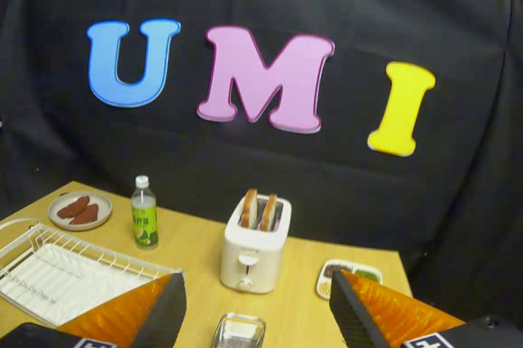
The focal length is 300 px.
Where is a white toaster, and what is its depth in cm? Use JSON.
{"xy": [251, 249], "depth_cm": 51.6}
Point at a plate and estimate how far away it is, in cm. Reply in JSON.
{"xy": [67, 197], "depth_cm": 76.7}
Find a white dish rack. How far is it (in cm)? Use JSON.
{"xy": [55, 274], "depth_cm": 47.9}
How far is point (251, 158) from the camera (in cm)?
84.6
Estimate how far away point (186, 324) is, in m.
0.455
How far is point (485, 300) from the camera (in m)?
0.587
